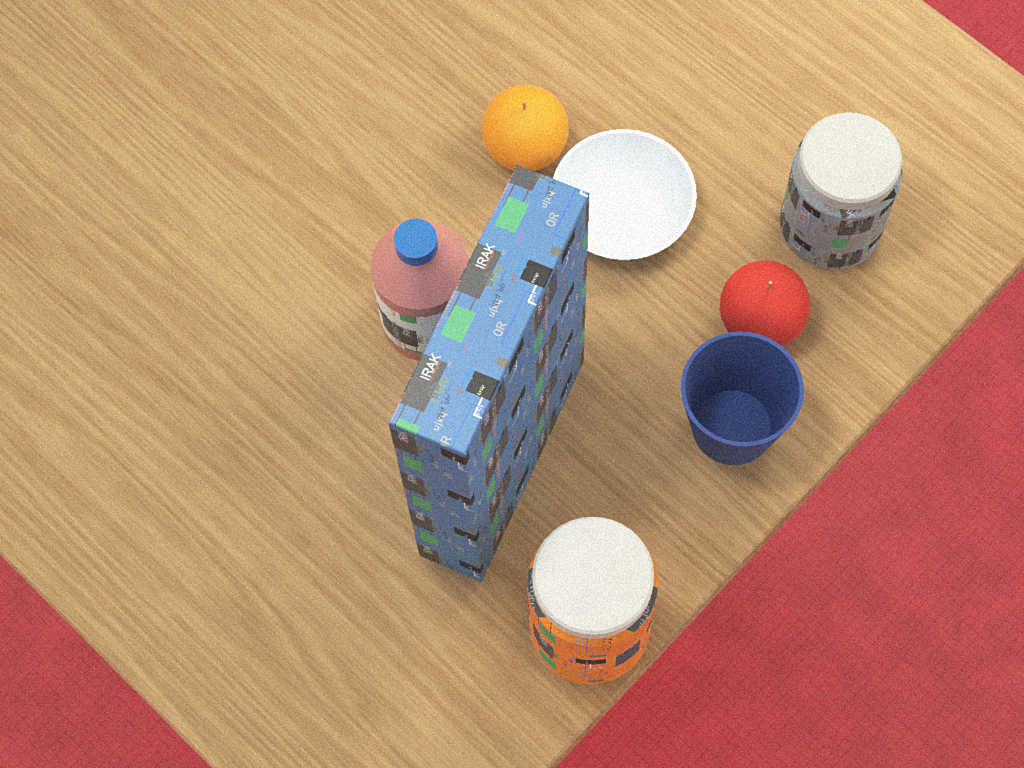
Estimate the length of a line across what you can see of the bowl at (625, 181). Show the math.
Physical size ≈ 10.4 cm
Edge pixels: (601, 132), (659, 250)
Apparent size = √((659 − 601)² + (250 − 132)²) = 131 px
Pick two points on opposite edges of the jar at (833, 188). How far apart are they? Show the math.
Physical size ≈ 7.6 cm
Edge pixels: (790, 174), (891, 207)
Apparent size = √((891 − 790)² + (207 − 174)²) = 106 px
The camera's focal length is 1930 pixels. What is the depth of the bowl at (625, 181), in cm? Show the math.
Depth = focal length × physical size / apparent size = 1930 × 10.4 / 131 = 153.2 cm
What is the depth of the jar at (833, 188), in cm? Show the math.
Depth = focal length × physical size / apparent size = 1930 × 7.6 / 106 = 138.4 cm
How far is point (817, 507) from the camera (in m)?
2.311
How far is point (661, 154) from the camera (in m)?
1.483
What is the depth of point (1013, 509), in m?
2.305
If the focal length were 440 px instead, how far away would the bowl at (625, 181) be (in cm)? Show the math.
Depth = focal length × physical size / apparent size = 440 × 10.4 / 131 = 34.9 cm
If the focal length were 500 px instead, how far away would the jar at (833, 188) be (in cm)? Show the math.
Depth = focal length × physical size / apparent size = 500 × 7.6 / 106 = 35.8 cm
